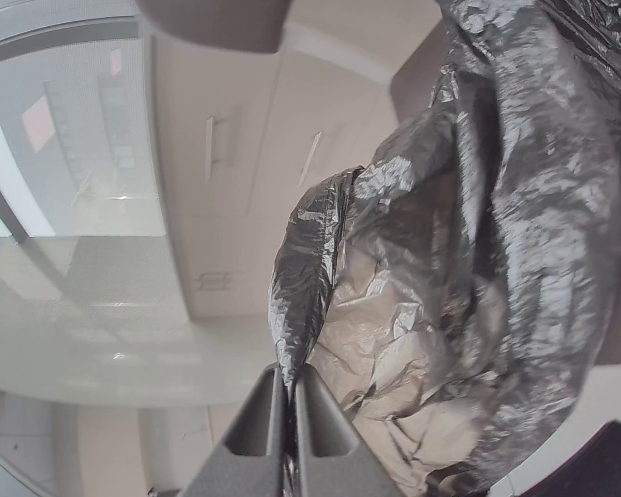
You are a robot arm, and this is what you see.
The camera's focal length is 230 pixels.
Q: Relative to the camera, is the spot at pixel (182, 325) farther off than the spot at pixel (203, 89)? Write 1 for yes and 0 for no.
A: 1
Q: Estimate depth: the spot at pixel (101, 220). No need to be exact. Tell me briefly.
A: I'd say 1043 millimetres.
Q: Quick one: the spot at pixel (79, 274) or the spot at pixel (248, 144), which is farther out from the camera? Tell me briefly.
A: The farther one is the spot at pixel (79, 274).
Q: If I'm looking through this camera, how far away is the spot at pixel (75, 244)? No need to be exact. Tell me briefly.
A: The spot at pixel (75, 244) sits about 1028 millimetres away.
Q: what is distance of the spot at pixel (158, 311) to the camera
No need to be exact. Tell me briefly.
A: Maybe 1072 millimetres.
